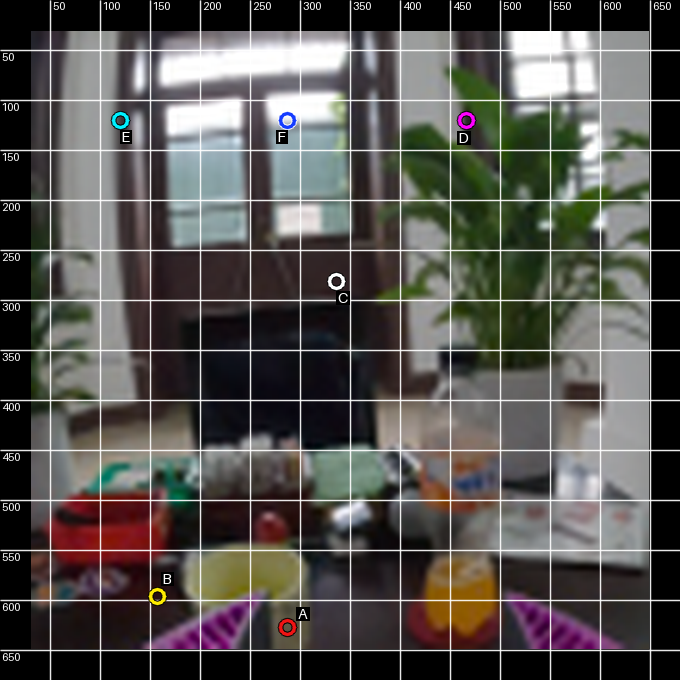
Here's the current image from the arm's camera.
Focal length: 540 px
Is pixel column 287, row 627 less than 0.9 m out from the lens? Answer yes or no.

Yes

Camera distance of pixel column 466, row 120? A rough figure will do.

About 3.4 m

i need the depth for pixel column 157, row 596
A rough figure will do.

About 0.5 m

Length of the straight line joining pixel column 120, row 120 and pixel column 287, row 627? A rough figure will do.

About 3.6 m

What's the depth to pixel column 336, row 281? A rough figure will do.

About 3.9 m

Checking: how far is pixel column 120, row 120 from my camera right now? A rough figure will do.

About 3.2 m

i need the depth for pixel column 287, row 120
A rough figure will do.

About 3.7 m

